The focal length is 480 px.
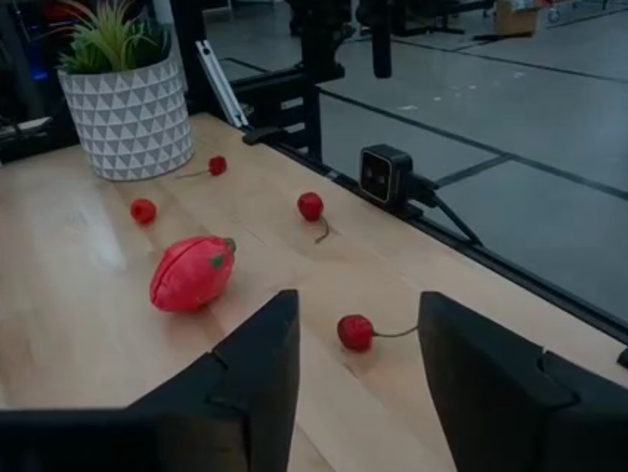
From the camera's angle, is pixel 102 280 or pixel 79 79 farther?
pixel 79 79

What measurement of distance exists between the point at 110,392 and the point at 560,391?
29.7 cm

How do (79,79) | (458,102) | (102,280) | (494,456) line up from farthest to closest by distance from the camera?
(458,102) > (79,79) > (102,280) > (494,456)

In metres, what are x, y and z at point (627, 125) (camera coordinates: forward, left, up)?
(2.660, -1.765, 0.625)

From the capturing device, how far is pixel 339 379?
0.970 ft

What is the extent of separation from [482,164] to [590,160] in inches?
20.31

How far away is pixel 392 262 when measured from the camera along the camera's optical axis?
397 mm

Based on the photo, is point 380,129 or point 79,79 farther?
point 380,129

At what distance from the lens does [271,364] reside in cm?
7.2

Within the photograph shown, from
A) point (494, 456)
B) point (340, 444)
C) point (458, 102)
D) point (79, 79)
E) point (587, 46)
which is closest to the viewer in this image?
point (494, 456)

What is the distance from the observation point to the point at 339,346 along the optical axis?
12.56 inches

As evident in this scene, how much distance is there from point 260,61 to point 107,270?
12.423ft

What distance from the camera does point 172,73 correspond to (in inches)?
21.74

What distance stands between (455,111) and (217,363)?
3230 mm

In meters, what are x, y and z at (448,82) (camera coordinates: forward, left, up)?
(3.612, -1.019, 1.167)

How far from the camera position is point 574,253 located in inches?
67.02

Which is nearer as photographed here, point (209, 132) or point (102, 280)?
point (102, 280)

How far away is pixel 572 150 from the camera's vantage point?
243.0 cm

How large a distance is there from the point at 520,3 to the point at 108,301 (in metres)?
5.15

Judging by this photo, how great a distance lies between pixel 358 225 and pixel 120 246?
22.3cm

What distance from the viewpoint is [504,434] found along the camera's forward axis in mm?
69

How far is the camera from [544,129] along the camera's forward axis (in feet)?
8.88

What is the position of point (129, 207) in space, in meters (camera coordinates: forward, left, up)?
(0.516, 0.199, 0.030)
